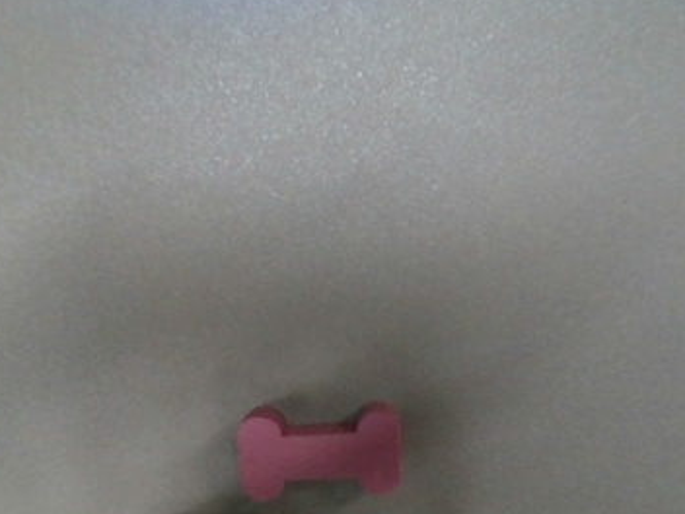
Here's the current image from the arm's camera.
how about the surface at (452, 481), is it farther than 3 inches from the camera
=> yes
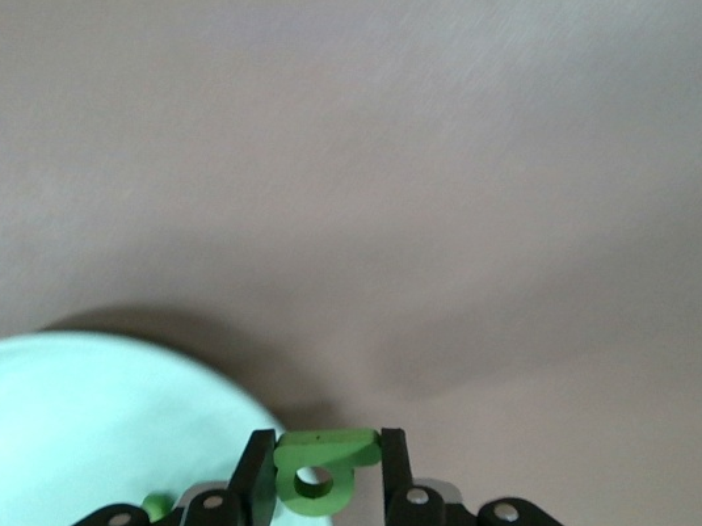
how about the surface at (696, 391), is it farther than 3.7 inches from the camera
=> yes
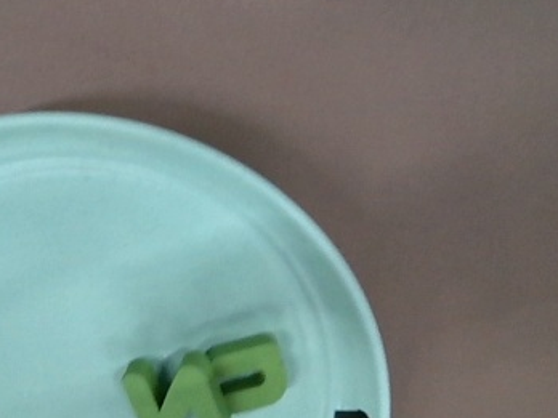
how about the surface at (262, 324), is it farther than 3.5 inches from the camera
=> yes
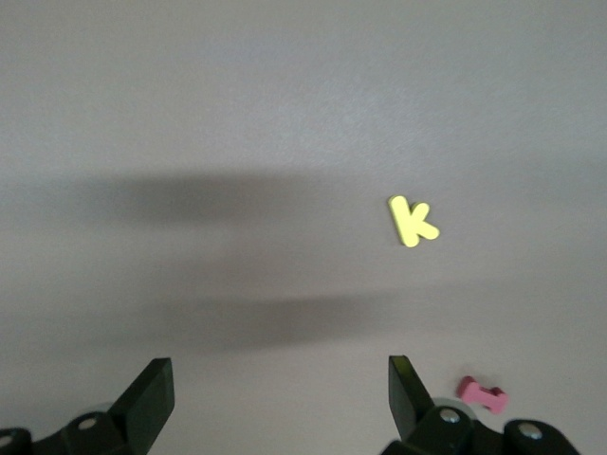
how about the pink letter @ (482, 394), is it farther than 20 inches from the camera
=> no
